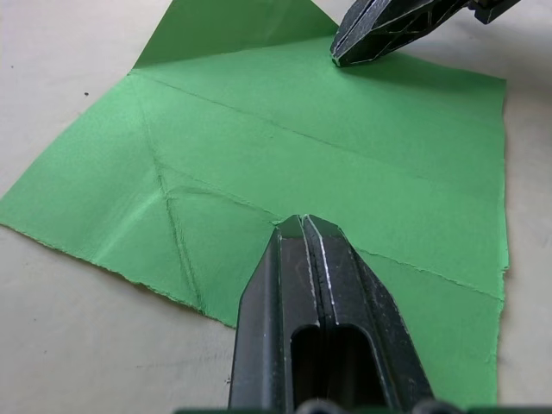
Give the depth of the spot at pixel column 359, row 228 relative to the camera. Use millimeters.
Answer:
103 mm
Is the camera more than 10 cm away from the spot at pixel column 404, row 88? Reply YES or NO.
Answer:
YES
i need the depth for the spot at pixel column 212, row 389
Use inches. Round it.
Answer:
3 in
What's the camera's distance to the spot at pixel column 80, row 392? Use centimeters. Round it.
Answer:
8 cm
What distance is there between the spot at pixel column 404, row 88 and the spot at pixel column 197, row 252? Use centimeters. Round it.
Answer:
11 cm
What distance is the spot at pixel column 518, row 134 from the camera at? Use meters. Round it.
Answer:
0.14 m
